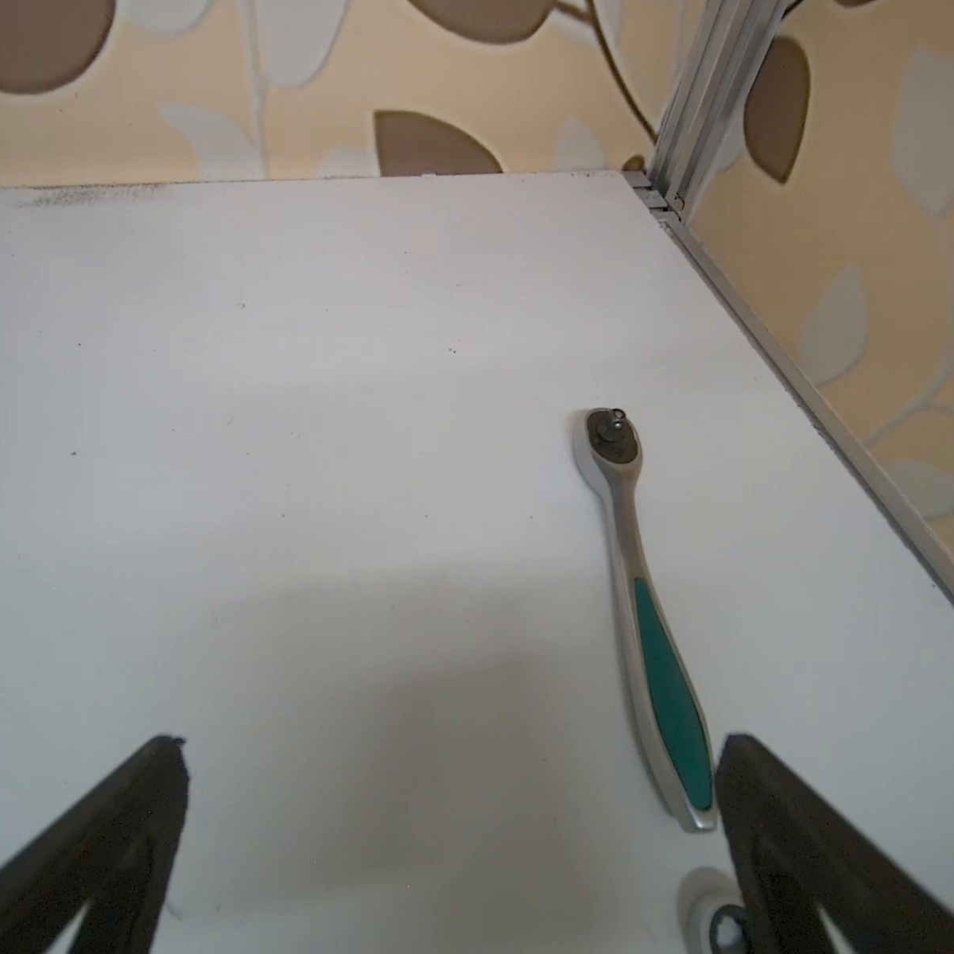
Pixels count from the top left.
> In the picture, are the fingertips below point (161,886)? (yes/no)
No.
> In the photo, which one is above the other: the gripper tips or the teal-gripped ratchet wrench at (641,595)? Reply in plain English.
In the photo, the teal-gripped ratchet wrench at (641,595) is above the gripper tips.
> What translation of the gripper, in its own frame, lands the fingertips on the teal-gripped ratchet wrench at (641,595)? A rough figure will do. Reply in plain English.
Using the gripper's own axes, the move from the fingertips to the teal-gripped ratchet wrench at (641,595) is 0.08 m to the right, 0.05 m down and 0.12 m forward.
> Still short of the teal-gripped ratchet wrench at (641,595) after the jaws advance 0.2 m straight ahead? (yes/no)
No
